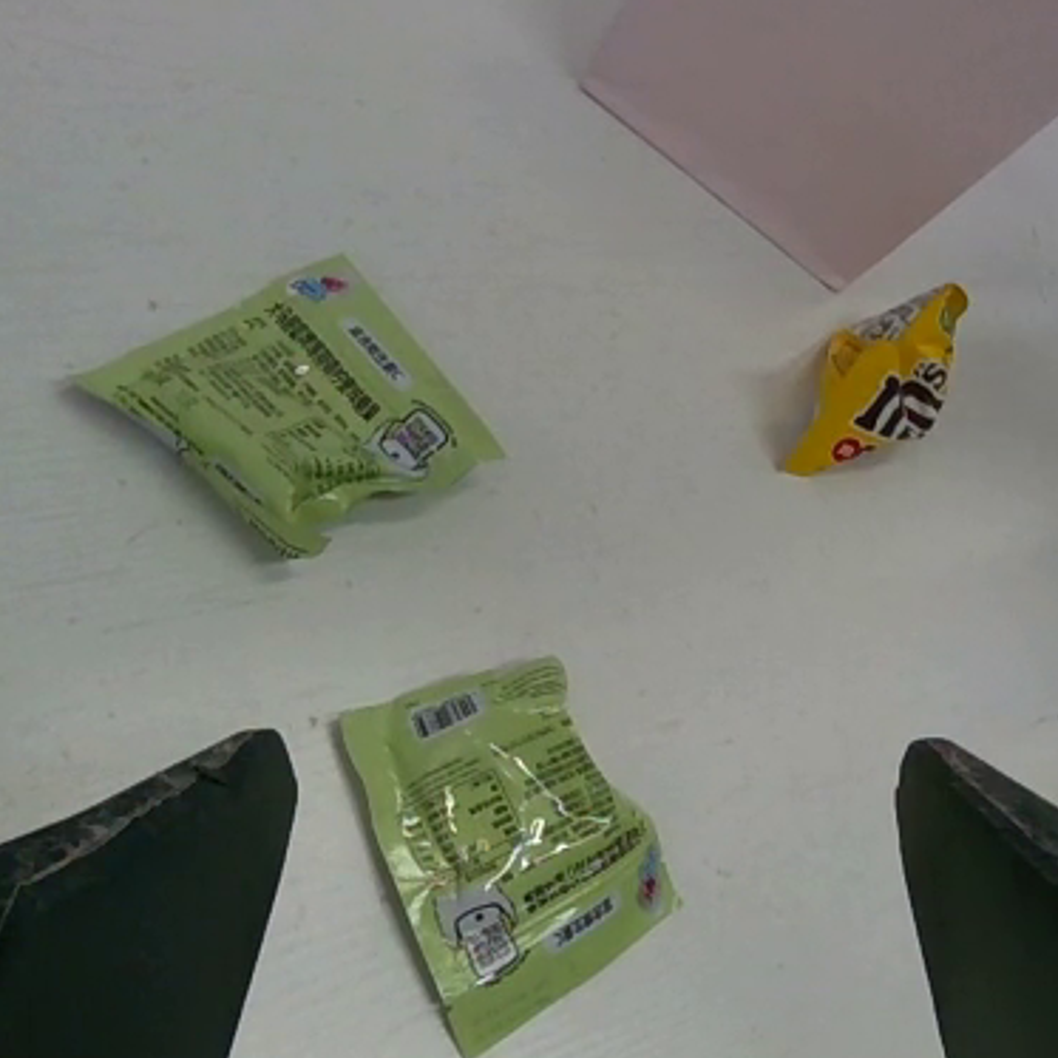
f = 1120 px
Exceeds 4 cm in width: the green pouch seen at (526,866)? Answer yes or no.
yes
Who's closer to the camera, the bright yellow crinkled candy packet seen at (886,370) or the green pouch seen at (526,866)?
green pouch
